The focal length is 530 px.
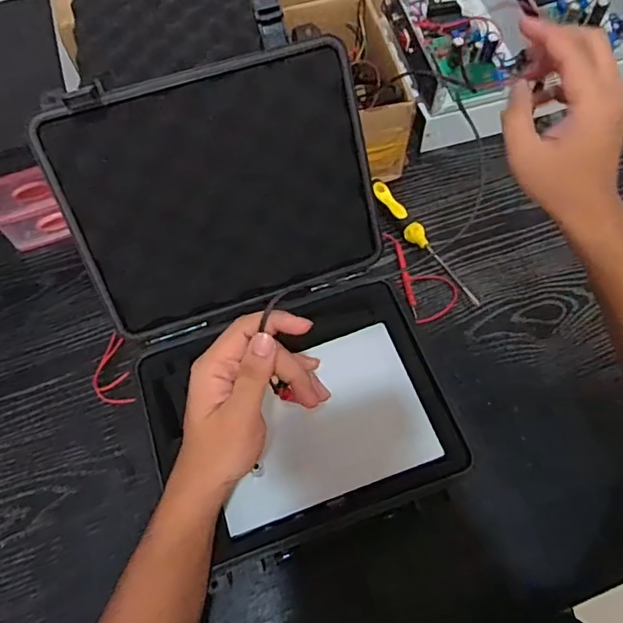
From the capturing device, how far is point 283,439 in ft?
1.653

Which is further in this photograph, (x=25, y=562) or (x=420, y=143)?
(x=420, y=143)

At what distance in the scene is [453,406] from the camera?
0.593m

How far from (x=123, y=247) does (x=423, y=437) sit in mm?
330

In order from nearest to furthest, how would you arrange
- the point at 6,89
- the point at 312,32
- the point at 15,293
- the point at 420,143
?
the point at 312,32 → the point at 6,89 → the point at 15,293 → the point at 420,143

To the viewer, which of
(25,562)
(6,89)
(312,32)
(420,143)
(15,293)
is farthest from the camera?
(420,143)

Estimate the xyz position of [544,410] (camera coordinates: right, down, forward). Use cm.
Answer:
(24.9, 10.5, 56.2)

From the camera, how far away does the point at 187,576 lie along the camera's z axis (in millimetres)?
384

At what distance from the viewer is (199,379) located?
1.184 feet

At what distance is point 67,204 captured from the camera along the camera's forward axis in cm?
46.1

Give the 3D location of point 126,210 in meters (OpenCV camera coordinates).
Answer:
(-0.169, -0.092, 0.482)

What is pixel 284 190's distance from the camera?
508 mm

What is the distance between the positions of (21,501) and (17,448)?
56 millimetres

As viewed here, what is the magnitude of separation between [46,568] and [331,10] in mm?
725

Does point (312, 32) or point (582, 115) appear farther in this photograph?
point (312, 32)

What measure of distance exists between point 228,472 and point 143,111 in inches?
12.18

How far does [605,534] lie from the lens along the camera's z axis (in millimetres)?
508

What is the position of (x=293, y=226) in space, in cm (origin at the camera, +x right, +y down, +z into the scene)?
(-1.7, -8.4, 52.3)

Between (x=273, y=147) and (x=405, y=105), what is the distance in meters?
0.199

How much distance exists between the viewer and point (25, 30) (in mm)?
582

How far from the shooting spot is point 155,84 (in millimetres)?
449

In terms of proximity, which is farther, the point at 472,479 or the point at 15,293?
the point at 15,293

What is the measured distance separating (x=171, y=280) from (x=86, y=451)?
0.219 m
